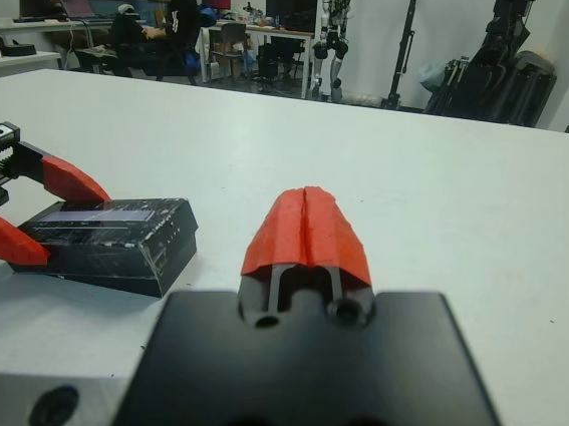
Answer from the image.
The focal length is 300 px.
Measured from the camera, pixel (567, 228) is 282 mm away.
The scene depth at pixel (526, 419) is 137 mm.
Looking through the camera, pixel (47, 221) is about 212 mm away.
Pixel (149, 267) and pixel (387, 219) are 207 mm apart.
When pixel (195, 222) and pixel (375, 115) are compared by camera distance, the farther is pixel (375, 115).
